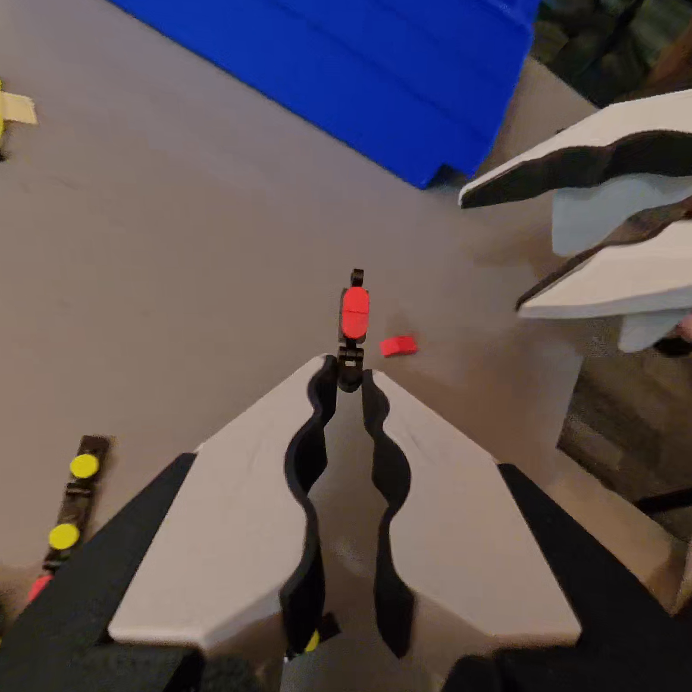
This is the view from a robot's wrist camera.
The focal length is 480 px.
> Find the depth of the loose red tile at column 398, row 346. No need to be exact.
I'd say 24 cm.
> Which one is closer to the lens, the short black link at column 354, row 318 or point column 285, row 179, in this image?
The short black link at column 354, row 318 sits closer.
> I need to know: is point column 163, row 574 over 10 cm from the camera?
No
